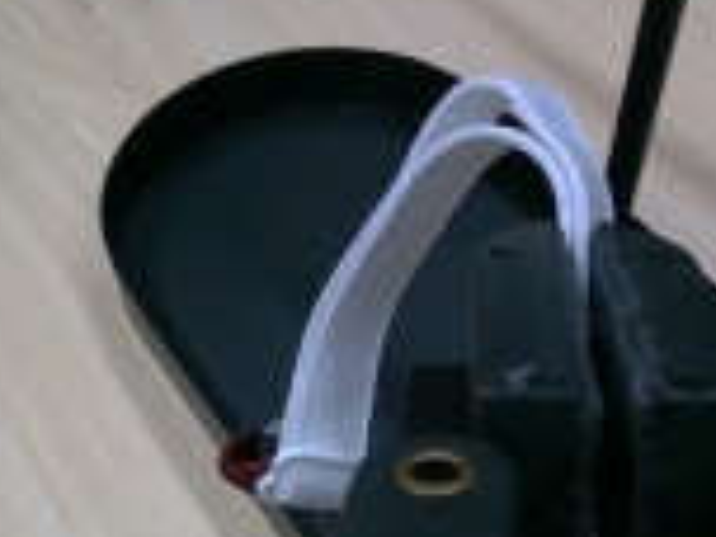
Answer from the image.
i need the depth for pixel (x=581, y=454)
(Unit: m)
0.075
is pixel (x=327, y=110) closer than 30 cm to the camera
Nope.
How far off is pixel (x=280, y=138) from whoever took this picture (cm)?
41.7
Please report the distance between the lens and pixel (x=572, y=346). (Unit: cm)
8.2
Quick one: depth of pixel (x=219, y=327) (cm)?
35.5
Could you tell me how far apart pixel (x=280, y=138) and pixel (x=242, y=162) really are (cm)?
2.0
